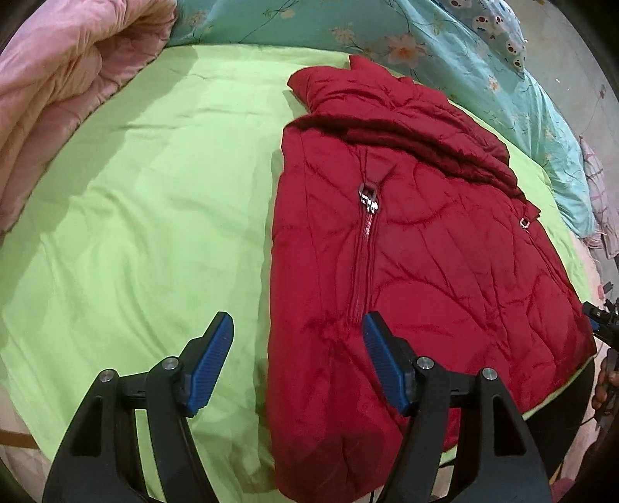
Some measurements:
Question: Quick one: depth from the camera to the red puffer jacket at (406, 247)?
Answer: 18.6 cm

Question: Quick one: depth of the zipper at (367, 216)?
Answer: 19.4 cm

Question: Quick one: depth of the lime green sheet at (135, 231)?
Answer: 17.7 cm

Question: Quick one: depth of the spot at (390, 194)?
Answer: 21.4 cm

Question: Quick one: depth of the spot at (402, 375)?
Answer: 6.7 cm

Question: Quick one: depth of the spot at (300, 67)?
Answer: 38.6 cm

